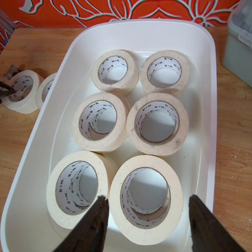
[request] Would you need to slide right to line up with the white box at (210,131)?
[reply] yes
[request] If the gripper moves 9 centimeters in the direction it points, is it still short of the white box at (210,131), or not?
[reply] yes
